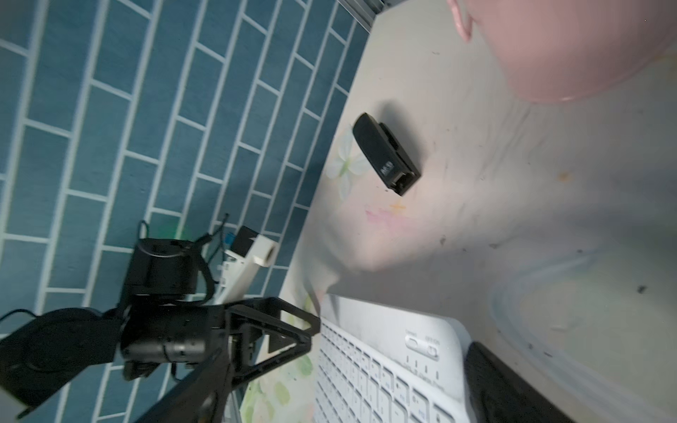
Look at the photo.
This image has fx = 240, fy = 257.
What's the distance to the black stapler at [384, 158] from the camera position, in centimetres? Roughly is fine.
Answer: 25 centimetres
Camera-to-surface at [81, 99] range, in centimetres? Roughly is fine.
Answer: 27 centimetres
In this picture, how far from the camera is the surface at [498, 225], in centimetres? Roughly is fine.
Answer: 18 centimetres
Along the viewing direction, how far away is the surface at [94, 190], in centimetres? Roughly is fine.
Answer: 30 centimetres
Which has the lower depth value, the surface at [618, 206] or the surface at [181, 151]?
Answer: the surface at [618, 206]
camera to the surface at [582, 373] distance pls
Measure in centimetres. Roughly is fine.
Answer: 13 centimetres
